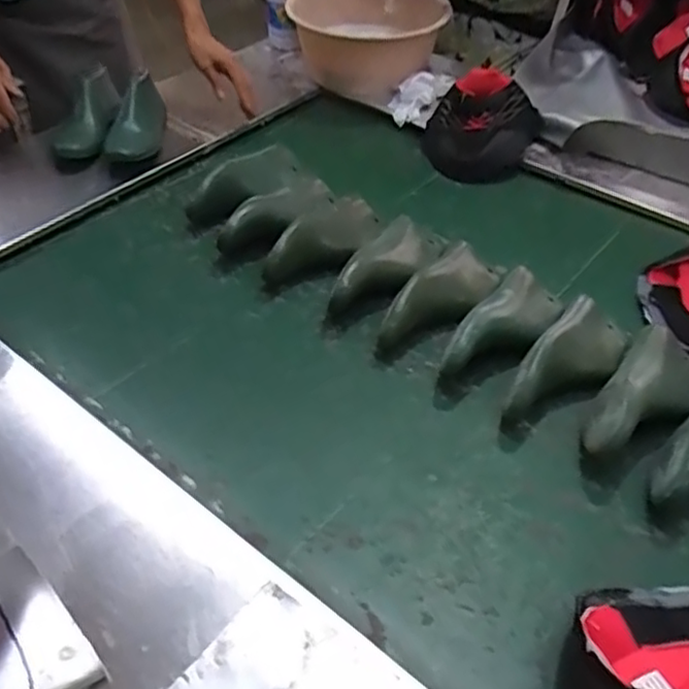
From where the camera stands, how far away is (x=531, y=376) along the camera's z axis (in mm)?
714

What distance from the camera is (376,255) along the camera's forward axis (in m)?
0.869

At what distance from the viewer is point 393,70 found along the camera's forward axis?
1261mm

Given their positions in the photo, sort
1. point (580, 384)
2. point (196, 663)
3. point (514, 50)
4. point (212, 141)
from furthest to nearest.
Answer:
point (514, 50) → point (212, 141) → point (580, 384) → point (196, 663)

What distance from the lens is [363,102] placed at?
1287 millimetres

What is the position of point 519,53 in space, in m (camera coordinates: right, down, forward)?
(0.360, -0.599, 1.375)

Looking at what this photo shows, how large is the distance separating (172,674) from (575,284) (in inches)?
27.06

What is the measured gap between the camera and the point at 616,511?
0.673 m

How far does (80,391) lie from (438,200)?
0.596 m

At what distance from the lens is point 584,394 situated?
0.766m

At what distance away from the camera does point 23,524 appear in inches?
24.00

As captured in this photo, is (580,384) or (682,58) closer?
(580,384)

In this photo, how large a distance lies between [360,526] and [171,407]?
262 millimetres

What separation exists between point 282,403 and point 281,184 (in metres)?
0.391

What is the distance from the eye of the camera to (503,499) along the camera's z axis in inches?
26.72

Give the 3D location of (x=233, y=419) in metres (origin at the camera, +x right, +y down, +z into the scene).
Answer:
(-0.125, 0.085, 0.756)

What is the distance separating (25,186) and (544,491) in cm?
86.5

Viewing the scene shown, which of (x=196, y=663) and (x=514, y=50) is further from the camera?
(x=514, y=50)

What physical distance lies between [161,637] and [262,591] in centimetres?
9.0

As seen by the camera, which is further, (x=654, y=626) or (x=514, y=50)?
(x=514, y=50)

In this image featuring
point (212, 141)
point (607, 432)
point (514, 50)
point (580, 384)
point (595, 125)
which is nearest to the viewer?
point (607, 432)

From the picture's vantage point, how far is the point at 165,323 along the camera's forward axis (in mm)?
845

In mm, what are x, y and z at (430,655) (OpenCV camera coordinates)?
(74, 266, 571)
